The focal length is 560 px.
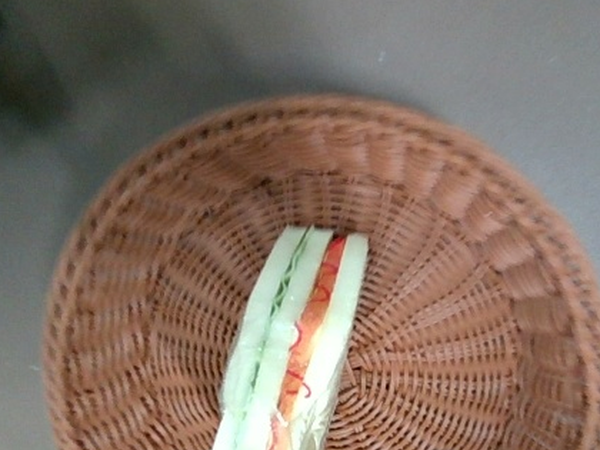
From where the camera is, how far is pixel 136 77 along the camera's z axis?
0.324 m

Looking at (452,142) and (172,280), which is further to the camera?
(172,280)

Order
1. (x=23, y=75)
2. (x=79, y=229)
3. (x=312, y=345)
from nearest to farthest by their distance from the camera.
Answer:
(x=312, y=345)
(x=79, y=229)
(x=23, y=75)

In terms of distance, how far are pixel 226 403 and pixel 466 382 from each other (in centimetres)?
13.6

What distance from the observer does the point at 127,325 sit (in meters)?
0.310

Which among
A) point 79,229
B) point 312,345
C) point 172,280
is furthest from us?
point 172,280

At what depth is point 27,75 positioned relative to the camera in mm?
336

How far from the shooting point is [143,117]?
1.068 feet

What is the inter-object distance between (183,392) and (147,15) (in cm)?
21.2

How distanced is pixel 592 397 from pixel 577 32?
0.611ft

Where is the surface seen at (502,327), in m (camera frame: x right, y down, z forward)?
(0.109, 0.056, 0.287)

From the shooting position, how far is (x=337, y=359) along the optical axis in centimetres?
24.8

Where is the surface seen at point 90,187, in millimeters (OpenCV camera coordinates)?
(-121, -21, 337)

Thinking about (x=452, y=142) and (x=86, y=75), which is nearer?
(x=452, y=142)

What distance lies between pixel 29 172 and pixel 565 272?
0.994ft

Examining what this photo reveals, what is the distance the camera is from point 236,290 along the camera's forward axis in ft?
1.014

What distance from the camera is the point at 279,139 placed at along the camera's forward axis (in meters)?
0.271

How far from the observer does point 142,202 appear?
0.280 m

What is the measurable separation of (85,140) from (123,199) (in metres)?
0.083

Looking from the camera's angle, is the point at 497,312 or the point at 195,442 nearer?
the point at 497,312

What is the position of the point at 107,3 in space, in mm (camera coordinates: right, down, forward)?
(-105, -122, 322)

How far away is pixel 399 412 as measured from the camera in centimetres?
30.5

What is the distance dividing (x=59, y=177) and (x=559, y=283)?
284 millimetres
